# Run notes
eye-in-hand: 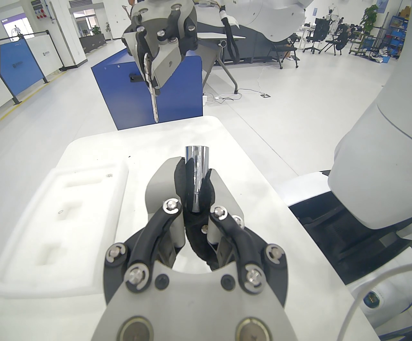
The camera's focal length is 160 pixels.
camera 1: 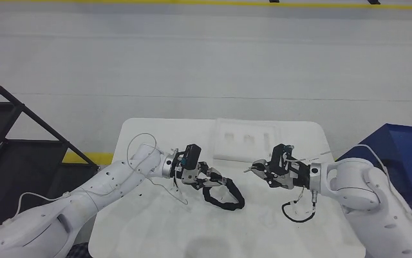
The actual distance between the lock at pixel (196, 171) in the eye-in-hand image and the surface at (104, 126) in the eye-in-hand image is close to 2.23 m.
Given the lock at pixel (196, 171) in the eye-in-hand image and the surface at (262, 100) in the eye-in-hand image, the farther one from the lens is the surface at (262, 100) in the eye-in-hand image.
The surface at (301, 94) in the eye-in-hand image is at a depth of 2.44 m.
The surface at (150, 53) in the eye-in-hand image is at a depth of 0.15 m.
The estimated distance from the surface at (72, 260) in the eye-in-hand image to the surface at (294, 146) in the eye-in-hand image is 1.79 m.
